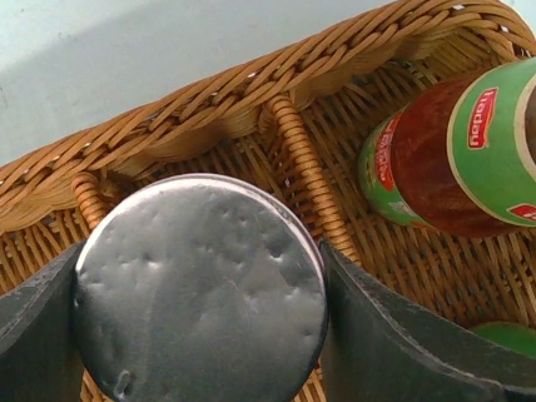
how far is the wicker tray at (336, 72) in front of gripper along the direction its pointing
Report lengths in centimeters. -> roughly 10.7 cm
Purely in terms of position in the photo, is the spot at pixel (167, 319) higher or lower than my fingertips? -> lower
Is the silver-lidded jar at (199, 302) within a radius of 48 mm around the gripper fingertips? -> yes
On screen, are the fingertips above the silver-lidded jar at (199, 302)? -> yes
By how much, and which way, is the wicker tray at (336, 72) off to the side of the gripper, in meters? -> right 0.056 m
